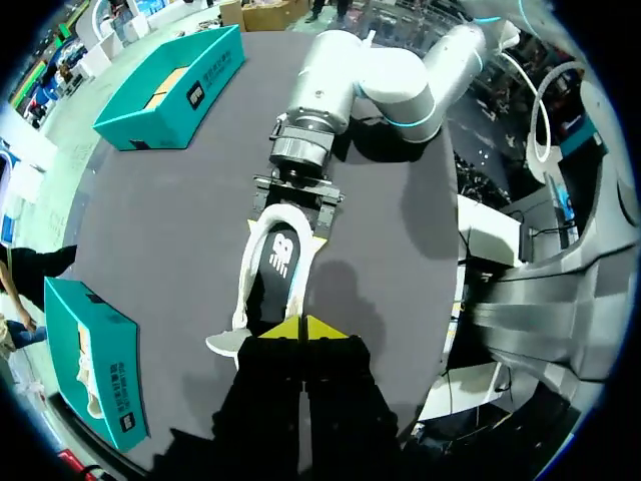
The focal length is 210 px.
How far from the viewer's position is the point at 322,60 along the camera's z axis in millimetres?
234

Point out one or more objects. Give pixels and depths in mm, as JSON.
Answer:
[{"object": "dark insole", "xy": [281, 257], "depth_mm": 303}]

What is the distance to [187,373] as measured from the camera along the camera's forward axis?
29.6cm

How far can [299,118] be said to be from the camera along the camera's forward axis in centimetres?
26.3

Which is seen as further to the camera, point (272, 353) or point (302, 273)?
point (302, 273)

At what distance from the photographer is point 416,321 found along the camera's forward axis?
0.331 metres

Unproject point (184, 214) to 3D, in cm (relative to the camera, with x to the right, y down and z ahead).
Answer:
(-24.9, -4.8, 35.7)

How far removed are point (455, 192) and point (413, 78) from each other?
0.283 metres

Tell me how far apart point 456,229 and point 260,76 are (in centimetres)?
61.4

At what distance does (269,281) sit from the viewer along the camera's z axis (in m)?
0.301

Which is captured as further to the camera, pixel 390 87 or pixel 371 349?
pixel 371 349

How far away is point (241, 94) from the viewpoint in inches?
16.63

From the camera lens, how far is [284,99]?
420 mm

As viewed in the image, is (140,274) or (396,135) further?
(396,135)

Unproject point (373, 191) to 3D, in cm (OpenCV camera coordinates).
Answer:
(11.2, -8.9, 37.8)

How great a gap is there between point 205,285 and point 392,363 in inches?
14.12

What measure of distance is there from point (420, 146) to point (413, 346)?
1.373 ft

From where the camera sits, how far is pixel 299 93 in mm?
247
